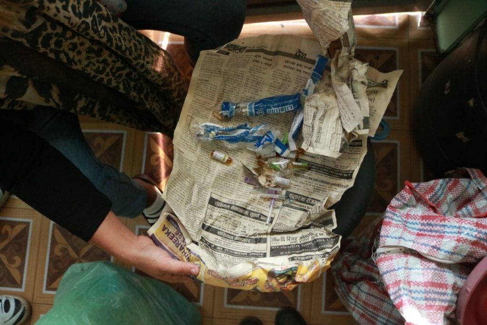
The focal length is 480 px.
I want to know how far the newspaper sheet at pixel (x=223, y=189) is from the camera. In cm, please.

approximately 76.5 centimetres

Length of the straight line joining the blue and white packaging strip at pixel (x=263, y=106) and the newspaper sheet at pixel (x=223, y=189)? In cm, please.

approximately 14.7 centimetres

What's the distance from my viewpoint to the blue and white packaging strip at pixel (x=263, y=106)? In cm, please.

approximately 74.7 centimetres

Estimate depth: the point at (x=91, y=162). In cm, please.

approximately 80.6 centimetres

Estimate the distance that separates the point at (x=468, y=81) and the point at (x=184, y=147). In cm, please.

approximately 47.1 centimetres

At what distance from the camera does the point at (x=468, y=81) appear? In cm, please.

approximately 77.0 centimetres

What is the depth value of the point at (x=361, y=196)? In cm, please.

approximately 75.4 centimetres

